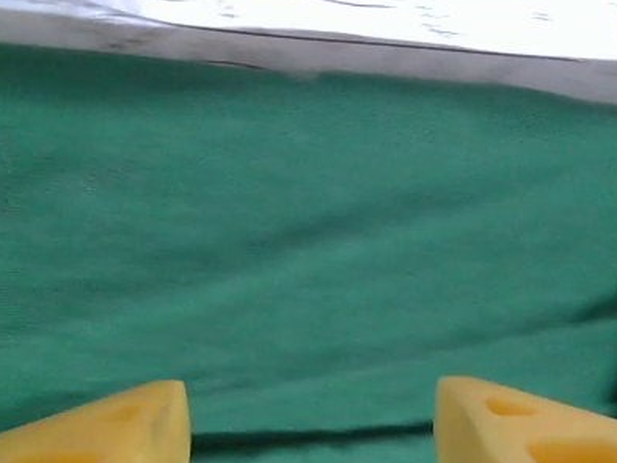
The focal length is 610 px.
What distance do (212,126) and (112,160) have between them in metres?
0.024

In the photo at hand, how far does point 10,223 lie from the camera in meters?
0.132

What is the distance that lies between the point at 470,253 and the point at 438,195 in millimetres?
29

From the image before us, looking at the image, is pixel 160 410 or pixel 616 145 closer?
pixel 160 410

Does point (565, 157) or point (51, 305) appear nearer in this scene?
point (51, 305)

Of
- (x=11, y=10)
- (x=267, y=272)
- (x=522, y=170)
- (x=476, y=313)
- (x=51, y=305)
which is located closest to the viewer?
(x=11, y=10)

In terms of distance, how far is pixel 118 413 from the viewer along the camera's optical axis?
8.1 cm

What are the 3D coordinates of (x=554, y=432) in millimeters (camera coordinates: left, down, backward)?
(-29, 23, -73)

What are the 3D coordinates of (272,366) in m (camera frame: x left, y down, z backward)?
(0.011, 0.039, -0.183)

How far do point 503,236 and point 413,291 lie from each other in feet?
0.117

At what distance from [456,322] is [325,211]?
0.239 ft

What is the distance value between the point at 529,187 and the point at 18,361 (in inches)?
6.10

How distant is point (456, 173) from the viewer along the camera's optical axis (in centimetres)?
17.7

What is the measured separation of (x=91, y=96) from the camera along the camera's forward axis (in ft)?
0.409

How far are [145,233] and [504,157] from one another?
4.22 inches

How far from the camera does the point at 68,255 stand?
141mm

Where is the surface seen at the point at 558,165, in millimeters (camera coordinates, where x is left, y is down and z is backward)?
(-81, -21, -197)

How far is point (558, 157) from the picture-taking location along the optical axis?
0.639 ft

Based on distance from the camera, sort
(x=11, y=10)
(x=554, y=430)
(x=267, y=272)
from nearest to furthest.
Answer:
(x=554, y=430)
(x=11, y=10)
(x=267, y=272)

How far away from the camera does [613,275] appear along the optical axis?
242 millimetres

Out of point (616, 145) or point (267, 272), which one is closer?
point (267, 272)

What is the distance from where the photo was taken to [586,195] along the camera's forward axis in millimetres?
211

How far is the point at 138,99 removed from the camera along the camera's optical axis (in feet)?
0.425
